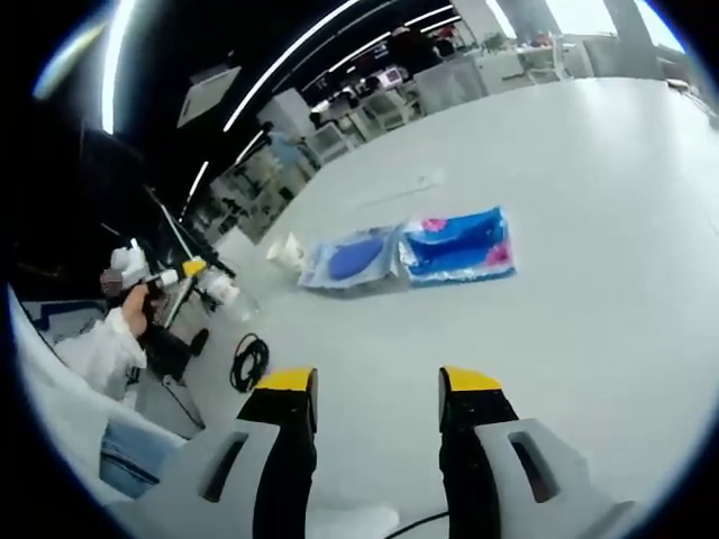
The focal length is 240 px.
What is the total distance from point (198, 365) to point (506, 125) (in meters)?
1.042

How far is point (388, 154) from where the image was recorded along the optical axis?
0.705m

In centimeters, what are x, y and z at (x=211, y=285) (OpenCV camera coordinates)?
(-31.1, 4.5, 38.5)

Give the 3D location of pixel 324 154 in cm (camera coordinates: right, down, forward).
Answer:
(-64.4, -145.4, 291.9)

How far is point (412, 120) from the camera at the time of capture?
242.1 centimetres

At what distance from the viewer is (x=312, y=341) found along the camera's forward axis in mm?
318

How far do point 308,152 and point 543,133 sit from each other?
3738 mm

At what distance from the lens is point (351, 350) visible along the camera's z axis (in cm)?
27.0

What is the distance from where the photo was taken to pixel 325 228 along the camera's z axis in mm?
568

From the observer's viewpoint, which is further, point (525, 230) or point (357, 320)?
point (357, 320)

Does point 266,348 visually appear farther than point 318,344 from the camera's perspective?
Yes

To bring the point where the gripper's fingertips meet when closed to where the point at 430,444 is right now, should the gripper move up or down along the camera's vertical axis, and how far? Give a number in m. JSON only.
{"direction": "down", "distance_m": 0.094}

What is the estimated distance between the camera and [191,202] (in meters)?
4.267

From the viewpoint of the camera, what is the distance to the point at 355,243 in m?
0.409

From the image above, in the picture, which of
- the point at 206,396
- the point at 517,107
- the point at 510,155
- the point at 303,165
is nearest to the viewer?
the point at 510,155

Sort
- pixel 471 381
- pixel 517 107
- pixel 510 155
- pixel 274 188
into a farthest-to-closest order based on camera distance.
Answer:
pixel 274 188, pixel 517 107, pixel 510 155, pixel 471 381

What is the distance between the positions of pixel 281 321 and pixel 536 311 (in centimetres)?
39.2

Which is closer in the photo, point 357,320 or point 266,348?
point 357,320

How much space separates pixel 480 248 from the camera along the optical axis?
0.255 metres

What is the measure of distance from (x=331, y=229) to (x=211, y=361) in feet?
1.530

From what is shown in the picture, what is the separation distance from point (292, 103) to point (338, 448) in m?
5.880

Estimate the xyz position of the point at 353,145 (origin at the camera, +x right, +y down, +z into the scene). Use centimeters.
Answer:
(-24.9, -155.5, 288.2)

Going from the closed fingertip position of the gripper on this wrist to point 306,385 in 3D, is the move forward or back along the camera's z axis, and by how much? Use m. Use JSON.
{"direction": "back", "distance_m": 0.043}

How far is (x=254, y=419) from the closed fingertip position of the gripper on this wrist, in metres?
0.085

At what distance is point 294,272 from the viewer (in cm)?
42.9

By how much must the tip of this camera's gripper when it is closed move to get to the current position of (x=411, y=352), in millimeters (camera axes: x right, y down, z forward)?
(29, 35, 98)

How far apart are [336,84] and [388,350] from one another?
12.314 ft
